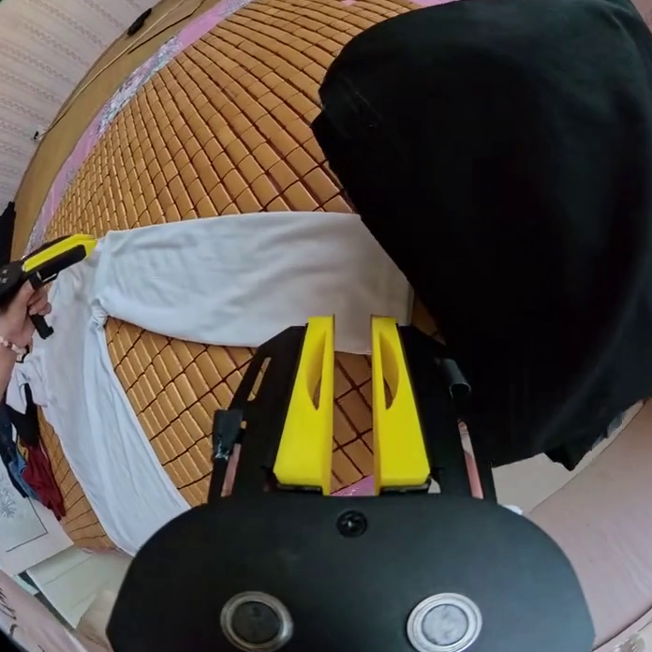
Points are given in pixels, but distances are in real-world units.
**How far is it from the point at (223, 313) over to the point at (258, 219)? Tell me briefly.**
About 11.4 centimetres, straight-line.

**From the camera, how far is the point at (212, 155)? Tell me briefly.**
About 30.7 centimetres.

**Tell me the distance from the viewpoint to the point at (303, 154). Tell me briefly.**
Depth: 26.9 centimetres.

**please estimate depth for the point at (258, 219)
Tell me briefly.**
27.9 centimetres or so.

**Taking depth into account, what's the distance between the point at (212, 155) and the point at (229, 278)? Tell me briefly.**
About 19.1 centimetres, straight-line.

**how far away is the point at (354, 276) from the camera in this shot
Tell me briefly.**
That's 25.6 centimetres.

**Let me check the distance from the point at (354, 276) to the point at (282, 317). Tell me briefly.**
roughly 8.6 centimetres

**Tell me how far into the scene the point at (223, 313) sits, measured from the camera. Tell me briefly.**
I'd estimate 29.4 centimetres.

